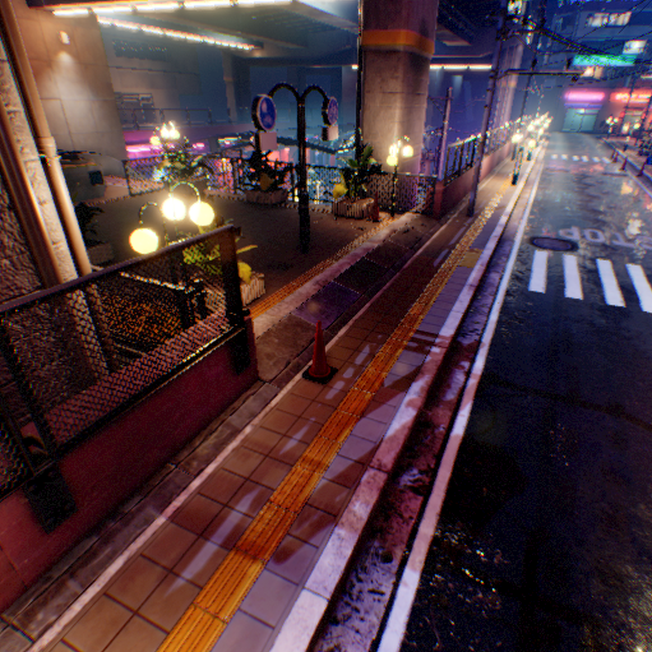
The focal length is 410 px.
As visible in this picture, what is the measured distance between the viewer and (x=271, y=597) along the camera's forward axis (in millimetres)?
3173

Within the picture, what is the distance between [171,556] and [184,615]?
521mm

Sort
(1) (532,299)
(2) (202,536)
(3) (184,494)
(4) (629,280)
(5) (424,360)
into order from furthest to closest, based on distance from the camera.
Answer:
(4) (629,280)
(1) (532,299)
(5) (424,360)
(3) (184,494)
(2) (202,536)

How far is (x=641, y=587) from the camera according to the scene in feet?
10.9

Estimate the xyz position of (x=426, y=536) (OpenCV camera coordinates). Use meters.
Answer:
(0.97, 2.01, 3.80)

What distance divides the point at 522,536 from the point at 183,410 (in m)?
3.61

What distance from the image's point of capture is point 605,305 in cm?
818

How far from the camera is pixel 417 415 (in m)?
5.15

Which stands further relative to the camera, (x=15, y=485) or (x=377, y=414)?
(x=377, y=414)

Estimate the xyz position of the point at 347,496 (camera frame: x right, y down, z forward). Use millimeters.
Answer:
(228, 1681, 3967)

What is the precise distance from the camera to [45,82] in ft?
64.5

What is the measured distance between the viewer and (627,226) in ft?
44.9

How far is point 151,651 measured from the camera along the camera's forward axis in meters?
2.89

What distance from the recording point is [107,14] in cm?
3031

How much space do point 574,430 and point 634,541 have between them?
1.52 meters

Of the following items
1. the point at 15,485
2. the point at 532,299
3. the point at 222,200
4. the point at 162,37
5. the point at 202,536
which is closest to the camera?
the point at 15,485

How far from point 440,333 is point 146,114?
60.6 meters

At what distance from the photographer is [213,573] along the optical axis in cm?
336

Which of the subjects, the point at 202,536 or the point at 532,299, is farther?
the point at 532,299

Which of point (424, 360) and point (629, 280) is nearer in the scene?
point (424, 360)

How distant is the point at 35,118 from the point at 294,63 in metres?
49.3

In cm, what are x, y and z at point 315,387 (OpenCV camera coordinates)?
(-12, 83, 552)

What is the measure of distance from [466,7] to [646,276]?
27.8m
